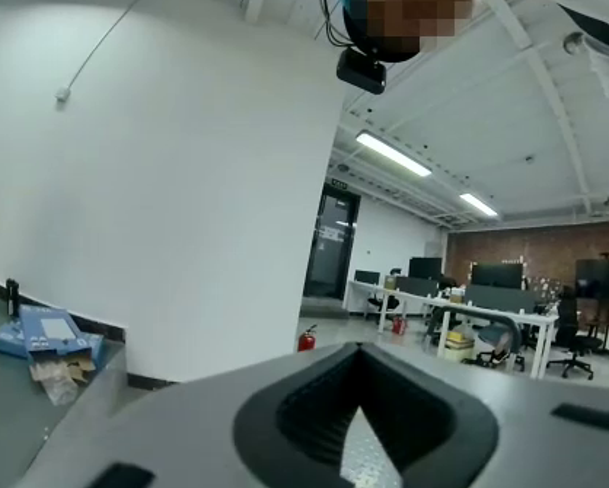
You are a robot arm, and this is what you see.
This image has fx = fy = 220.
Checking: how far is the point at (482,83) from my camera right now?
Close to 126.6 cm.
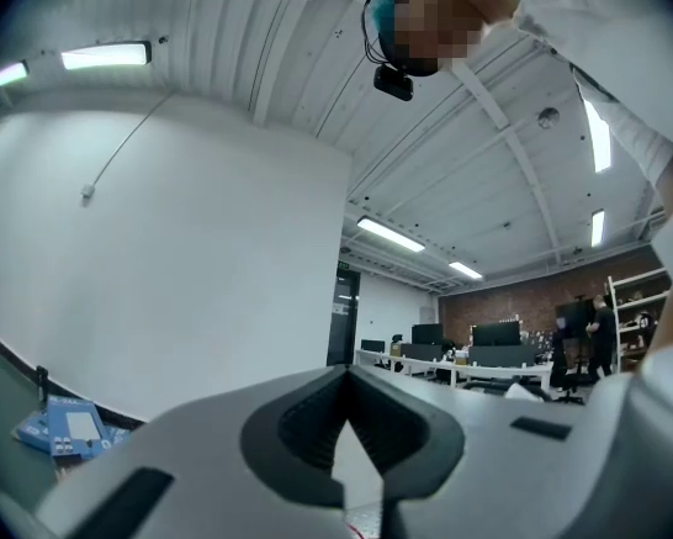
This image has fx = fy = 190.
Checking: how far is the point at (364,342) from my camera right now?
Close to 368.6 cm.
